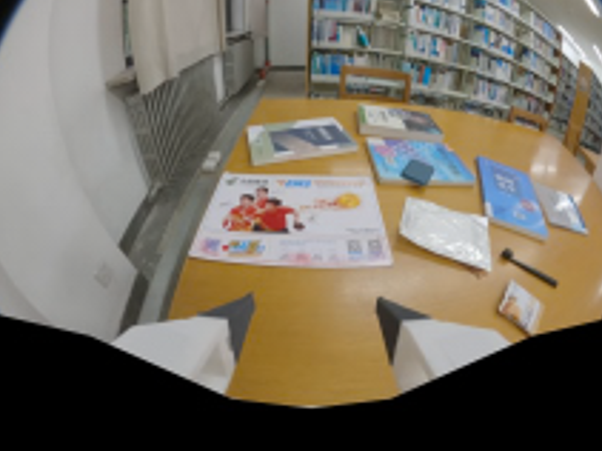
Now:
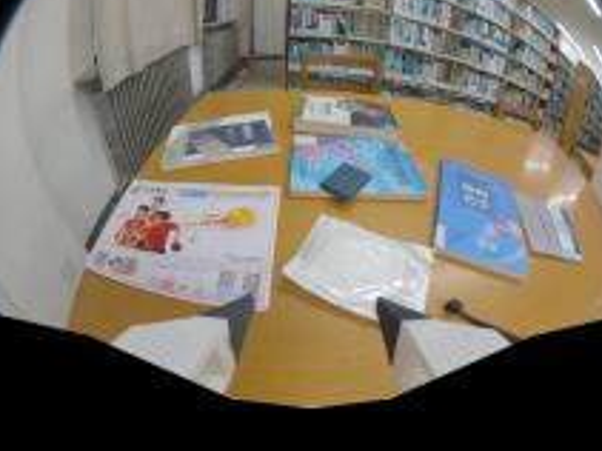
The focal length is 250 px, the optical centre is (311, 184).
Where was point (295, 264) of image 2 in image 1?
[403, 230]
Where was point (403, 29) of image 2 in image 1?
[418, 41]
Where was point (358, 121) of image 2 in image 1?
[410, 126]
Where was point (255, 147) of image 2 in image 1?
[338, 146]
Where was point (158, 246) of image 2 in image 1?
[279, 228]
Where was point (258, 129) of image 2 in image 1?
[333, 132]
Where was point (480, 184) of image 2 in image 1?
[507, 175]
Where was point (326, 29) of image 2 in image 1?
[346, 41]
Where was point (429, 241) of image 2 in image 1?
[482, 213]
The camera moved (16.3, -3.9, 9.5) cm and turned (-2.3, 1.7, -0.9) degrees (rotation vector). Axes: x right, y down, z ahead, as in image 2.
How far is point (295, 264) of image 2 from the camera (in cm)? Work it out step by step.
In image 1: (403, 230)
Lens distortion: too large to triangulate
Depth by eye ≈ 30.6 cm
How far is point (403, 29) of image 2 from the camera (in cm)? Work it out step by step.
In image 1: (418, 41)
Lens distortion: too large to triangulate
Depth by eye ≈ 190.4 cm
